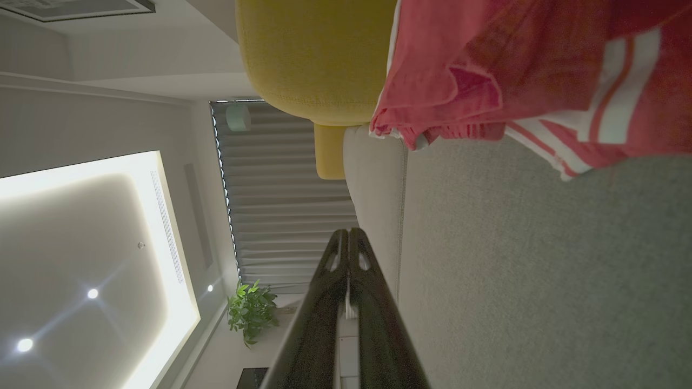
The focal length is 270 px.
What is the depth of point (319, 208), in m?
4.050
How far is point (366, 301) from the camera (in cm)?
7.2
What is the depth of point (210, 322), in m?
3.919
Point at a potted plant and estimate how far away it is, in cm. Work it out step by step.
Pixel: (251, 304)
Endpoints: (230, 325), (271, 293)
Size in the image = √((271 − 230)² + (325 − 293)²) = 52 px
Physical size ≈ 69.5 cm
Distance = focal length × physical size ÷ size in the image = 270 × 69.5 ÷ 52 = 360.9 cm
